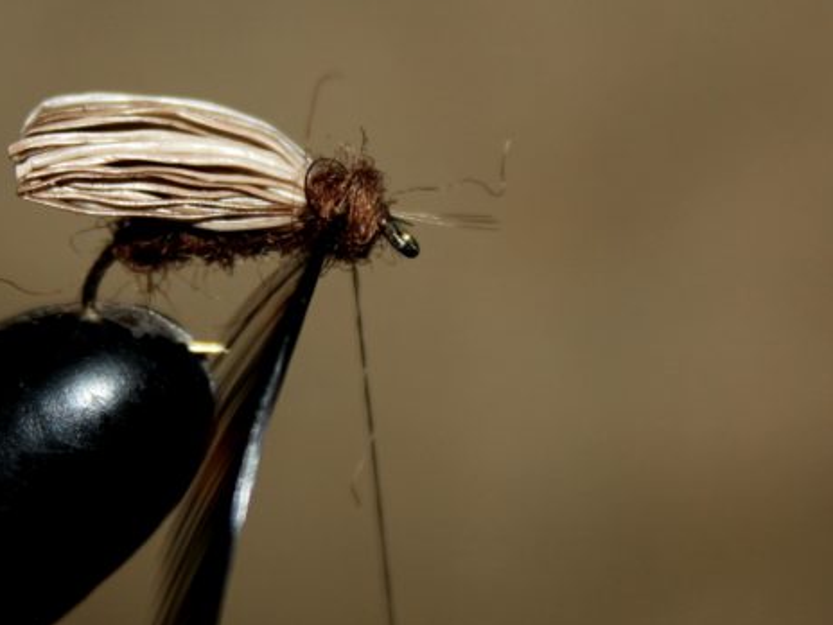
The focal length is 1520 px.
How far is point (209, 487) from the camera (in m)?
0.051
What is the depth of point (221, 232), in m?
0.054
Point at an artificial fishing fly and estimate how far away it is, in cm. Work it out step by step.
Position in the image: (198, 184)
Endpoints: (11, 148), (420, 216)
Size in pixels = √((420 - 11)² + (216 - 148)²) = 415 px
Actual size ≈ 1.5 cm
Distance from the camera = focal length × actual size / size in pixels = 1520 × 1.5 / 415 = 5.5 cm
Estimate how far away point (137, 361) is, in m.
0.051
